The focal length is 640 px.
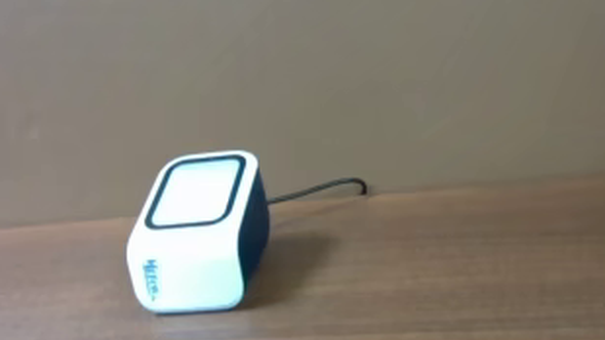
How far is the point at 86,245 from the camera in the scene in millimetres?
677

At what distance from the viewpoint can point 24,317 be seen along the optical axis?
56.1 centimetres

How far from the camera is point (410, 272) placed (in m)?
0.49

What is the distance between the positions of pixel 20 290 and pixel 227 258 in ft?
0.78

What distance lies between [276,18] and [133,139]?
0.668 ft

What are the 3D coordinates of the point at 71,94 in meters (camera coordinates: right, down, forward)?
(-0.228, -0.074, 0.689)

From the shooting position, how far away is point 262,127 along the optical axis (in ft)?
2.15

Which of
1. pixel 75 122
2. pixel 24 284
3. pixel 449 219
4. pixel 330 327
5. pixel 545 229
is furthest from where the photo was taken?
pixel 75 122

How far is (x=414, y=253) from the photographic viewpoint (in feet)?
1.71

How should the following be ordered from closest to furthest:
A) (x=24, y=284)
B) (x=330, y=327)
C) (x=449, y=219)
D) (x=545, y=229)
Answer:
(x=330, y=327)
(x=545, y=229)
(x=449, y=219)
(x=24, y=284)

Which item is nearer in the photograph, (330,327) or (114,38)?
(330,327)

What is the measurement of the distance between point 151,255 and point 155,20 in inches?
9.71

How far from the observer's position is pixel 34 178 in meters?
0.74

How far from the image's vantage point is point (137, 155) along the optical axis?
2.297ft

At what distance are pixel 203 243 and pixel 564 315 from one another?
0.871ft

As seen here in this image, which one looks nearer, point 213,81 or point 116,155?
point 213,81

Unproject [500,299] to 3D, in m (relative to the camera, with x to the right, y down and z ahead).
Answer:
(0.141, 0.092, 0.431)

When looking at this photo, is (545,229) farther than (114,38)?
No

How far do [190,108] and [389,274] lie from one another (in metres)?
0.28

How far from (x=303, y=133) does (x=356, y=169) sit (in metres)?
0.06

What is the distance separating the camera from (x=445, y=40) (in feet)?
1.89

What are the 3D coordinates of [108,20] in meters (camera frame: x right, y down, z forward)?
(-0.180, -0.141, 0.648)

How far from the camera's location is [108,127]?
0.69 meters
